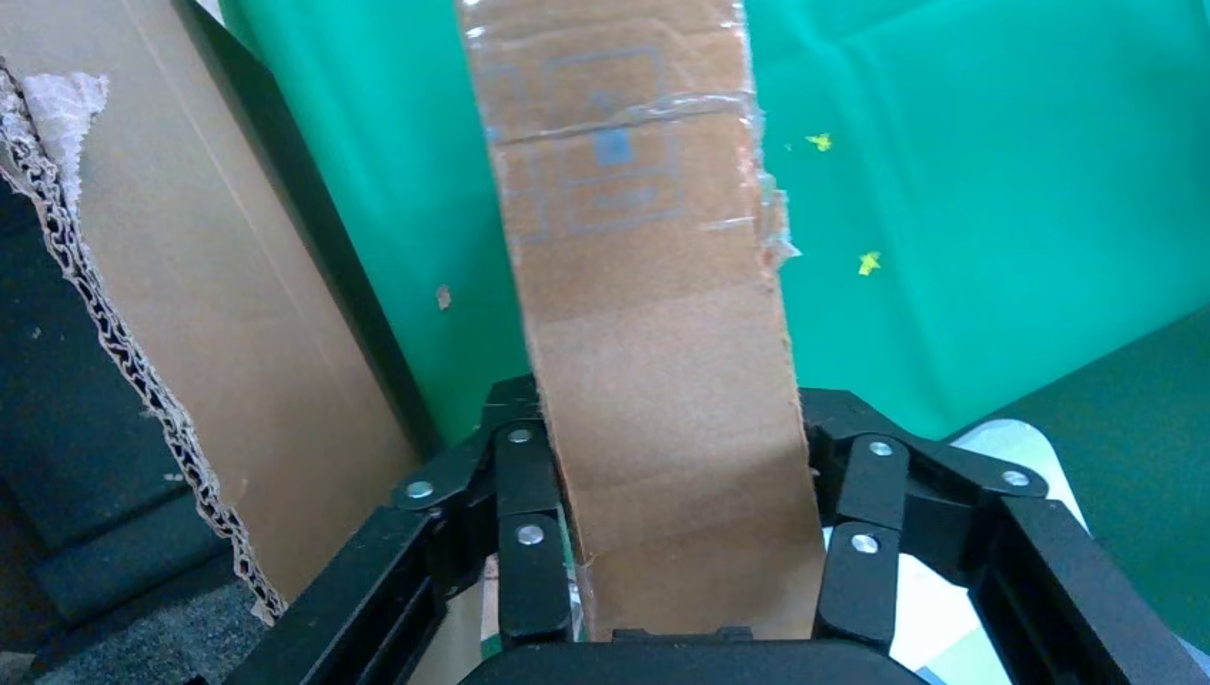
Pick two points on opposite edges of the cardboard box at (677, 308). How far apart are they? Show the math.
Actual size ≈ 4.8 cm
Opposite edges: (526, 338), (779, 289)
Size in the image = √((779 − 526)² + (338 − 289)²) = 258 px
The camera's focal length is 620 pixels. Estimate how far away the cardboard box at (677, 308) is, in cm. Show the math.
Depth = focal length × actual size / size in the image = 620 × 4.8 / 258 = 11.5 cm
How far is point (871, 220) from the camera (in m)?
0.364
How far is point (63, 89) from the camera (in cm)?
13.1
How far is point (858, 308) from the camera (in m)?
0.366
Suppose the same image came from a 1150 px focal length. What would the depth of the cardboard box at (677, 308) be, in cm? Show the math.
Depth = focal length × actual size / size in the image = 1150 × 4.8 / 258 = 21.4 cm
